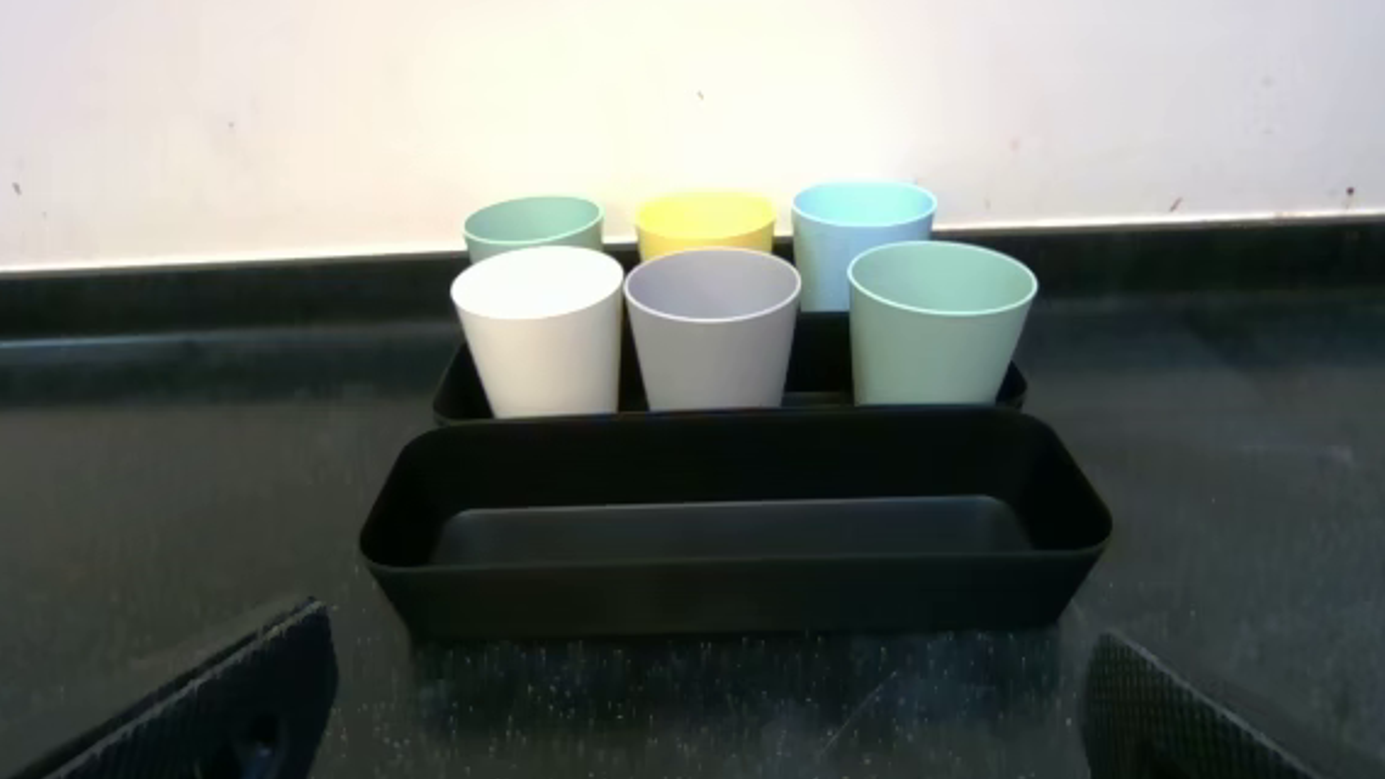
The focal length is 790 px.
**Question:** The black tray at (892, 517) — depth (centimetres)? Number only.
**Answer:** 33

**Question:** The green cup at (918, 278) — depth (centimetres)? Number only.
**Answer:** 36

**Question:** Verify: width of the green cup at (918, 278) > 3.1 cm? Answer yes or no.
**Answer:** yes

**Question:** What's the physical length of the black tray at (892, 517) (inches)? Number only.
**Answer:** 10

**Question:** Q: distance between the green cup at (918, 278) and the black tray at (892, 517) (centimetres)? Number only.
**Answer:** 11

